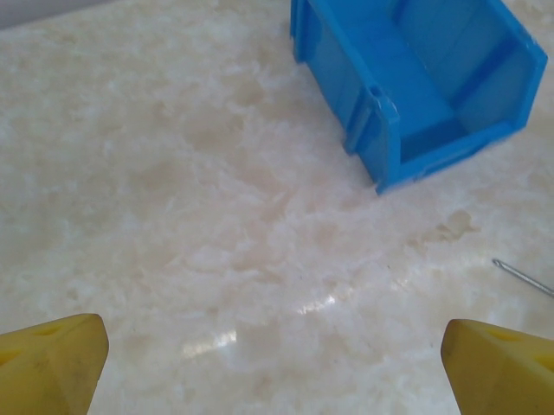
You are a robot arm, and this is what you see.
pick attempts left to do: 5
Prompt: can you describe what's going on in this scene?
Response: a blue plastic bin sits on a shiny cream surface with a marbled pattern, and a thin metal rod-like thing lies near the right edge. two yellow gripper fingers poke in from the bottom corners, with nothing held between them.

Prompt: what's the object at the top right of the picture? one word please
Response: bin

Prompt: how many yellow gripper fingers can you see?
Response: two of them

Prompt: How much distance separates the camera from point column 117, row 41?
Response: 44.0 cm or so.

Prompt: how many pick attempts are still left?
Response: 5 pick attempts

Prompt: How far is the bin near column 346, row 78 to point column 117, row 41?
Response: Somewhere around 31.3 cm.

